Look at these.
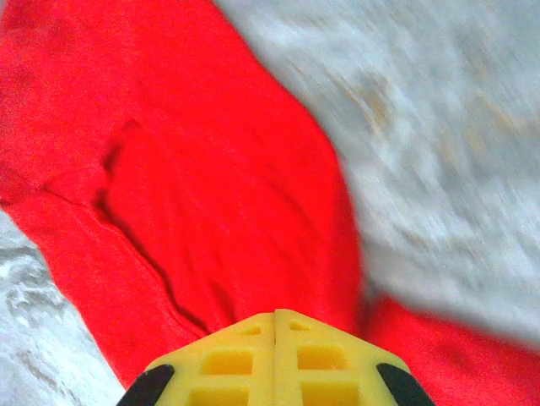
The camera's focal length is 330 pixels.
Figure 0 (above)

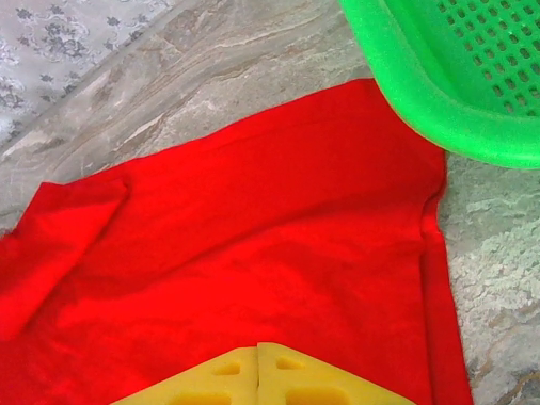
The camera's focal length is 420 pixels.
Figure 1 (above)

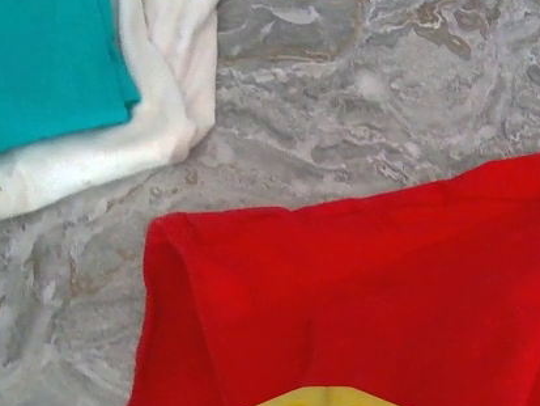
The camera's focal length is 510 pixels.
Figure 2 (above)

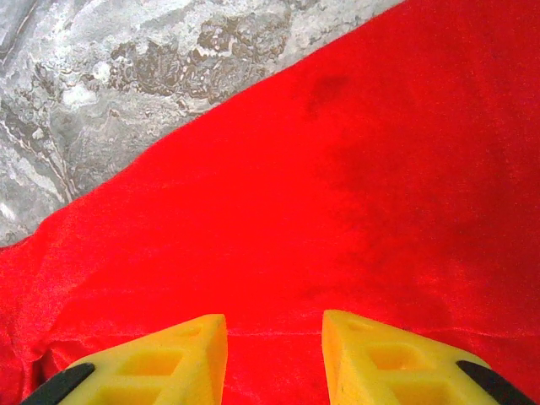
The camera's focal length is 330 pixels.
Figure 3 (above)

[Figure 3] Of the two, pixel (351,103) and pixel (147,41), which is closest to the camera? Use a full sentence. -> Comparing pixel (351,103) and pixel (147,41), the smaller distance from the camera belongs to pixel (351,103).
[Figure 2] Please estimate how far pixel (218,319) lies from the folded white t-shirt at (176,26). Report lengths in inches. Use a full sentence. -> The distance from pixel (218,319) to the folded white t-shirt at (176,26) is 7.0in.
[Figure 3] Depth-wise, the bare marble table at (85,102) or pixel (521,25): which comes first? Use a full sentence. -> Of pixel (521,25) and the bare marble table at (85,102), the one nearer the lens is pixel (521,25).
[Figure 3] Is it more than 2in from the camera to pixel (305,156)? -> yes
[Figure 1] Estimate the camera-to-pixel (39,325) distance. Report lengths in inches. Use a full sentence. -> The camera is separated from pixel (39,325) by 14.5in.
